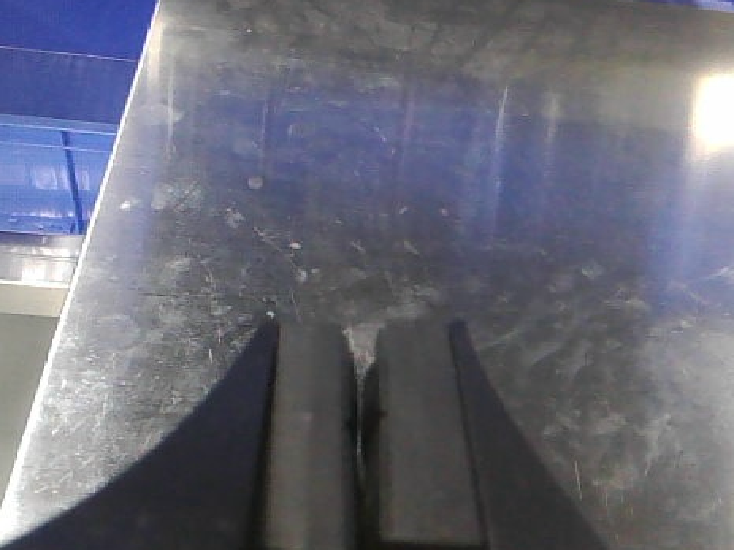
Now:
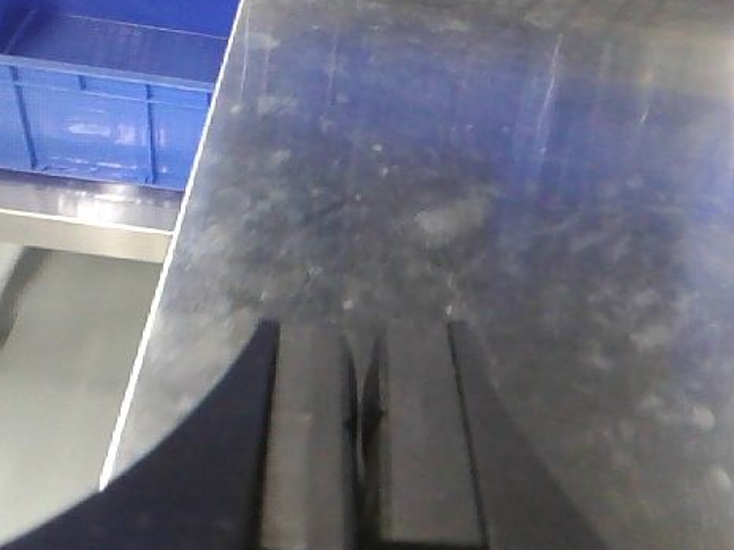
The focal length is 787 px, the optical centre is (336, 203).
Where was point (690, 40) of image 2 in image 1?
[647, 86]
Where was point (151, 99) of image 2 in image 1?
[68, 145]
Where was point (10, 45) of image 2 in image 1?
out of view
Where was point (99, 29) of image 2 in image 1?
[20, 59]
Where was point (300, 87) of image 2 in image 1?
[206, 171]
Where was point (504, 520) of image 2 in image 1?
on the gripper
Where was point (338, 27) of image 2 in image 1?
[252, 91]
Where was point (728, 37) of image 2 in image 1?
[688, 76]
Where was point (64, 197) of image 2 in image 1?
out of view
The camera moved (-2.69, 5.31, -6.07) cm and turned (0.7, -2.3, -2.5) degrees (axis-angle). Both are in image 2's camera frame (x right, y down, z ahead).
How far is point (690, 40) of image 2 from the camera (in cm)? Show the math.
Same point in image 1: (647, 86)
Lens distortion: small
Corrected for the turn = (647, 86) rotated by (-0.7, 2.3, 2.5) degrees = (688, 108)
Disparity in y = 108 − 40 = 68 px
Pixels from centre = 108 − 203 = -95 px
Depth = (focal length × move down − pixels from centre × move ahead) ÷ disparity = (787 × 5.31 − (-95) × (-6.07)) ÷ 68 = (4178.97 − 576.65) ÷ 68 = 3602.32 ÷ 68 = 53.0 cm
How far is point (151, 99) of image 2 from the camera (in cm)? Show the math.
Same point in image 1: (68, 145)
Lens distortion: small
Corrected for the turn = (68, 145) rotated by (-0.7, 2.3, 2.5) degrees = (106, 145)
Disparity in y = 145 − 99 = 46 px
Pixels from centre = 145 − 203 = -58 px
Depth = (focal length × move down − pixels from centre × move ahead) ÷ disparity = (787 × 5.31 − (-58) × (-6.07)) ÷ 46 = (4178.97 − 352.06) ÷ 46 = 3826.91 ÷ 46 = 83.2 cm
